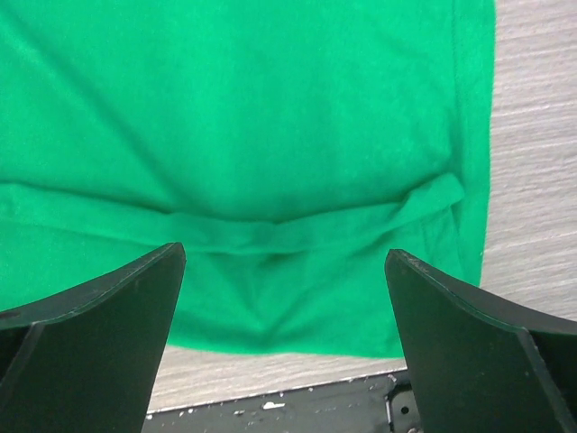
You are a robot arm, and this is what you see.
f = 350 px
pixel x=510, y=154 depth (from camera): 259 mm
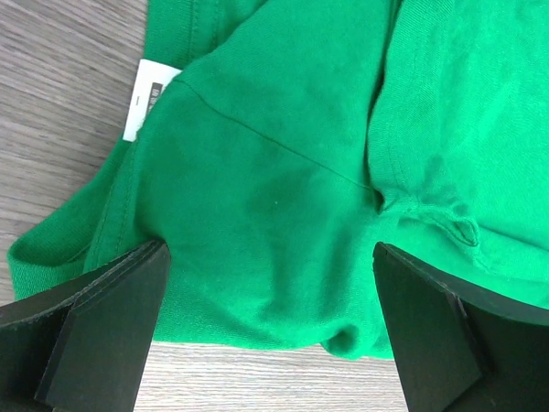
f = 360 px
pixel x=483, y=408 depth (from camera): 74 mm
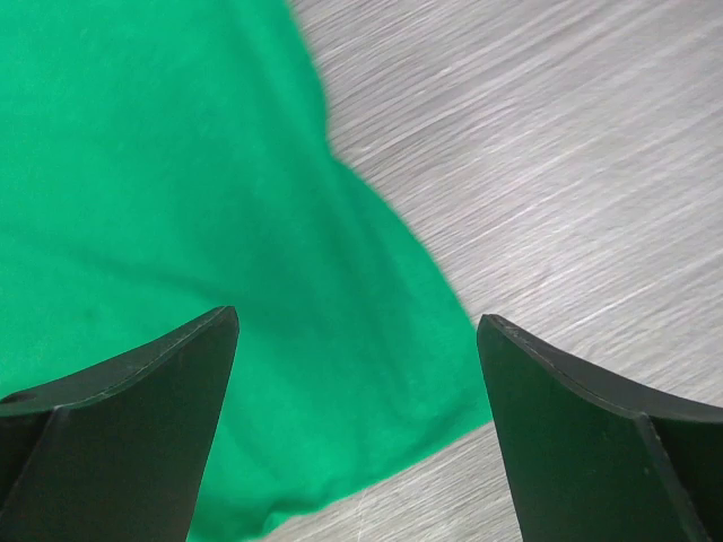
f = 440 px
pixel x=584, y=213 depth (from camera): 233 mm
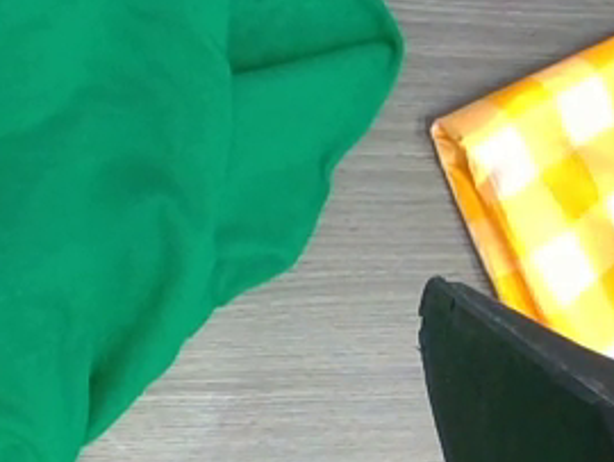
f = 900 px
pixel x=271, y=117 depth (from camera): 370 mm
